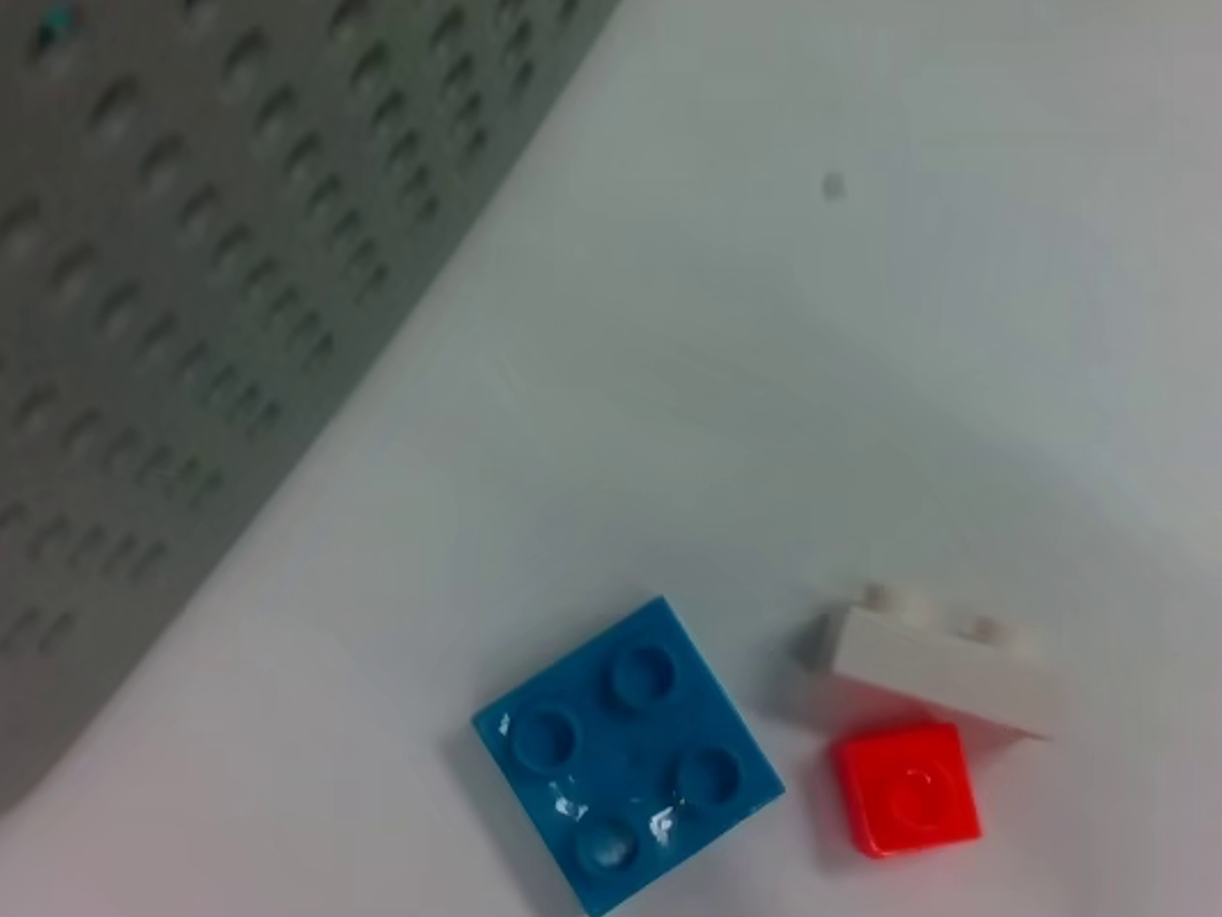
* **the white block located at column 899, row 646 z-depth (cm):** 19
